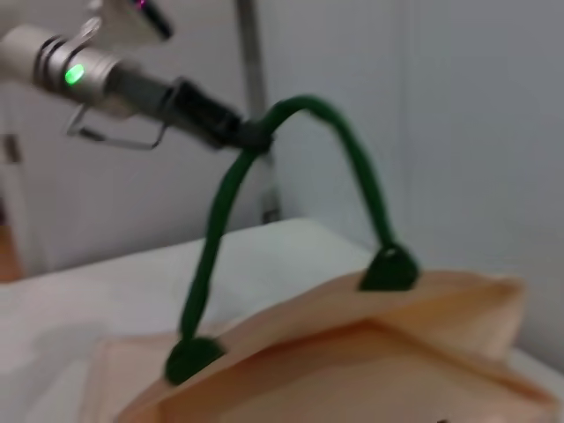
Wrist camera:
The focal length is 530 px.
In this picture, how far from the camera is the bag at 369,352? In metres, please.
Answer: Roughly 0.514 m from the viewpoint.
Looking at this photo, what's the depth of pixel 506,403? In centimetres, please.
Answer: Approximately 42.5 cm.
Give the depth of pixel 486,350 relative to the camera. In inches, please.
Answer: 17.7 in.
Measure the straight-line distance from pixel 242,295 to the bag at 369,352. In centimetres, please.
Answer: Approximately 22.7 cm.
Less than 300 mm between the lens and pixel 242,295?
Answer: No.
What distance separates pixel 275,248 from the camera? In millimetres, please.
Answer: 844 mm or so.
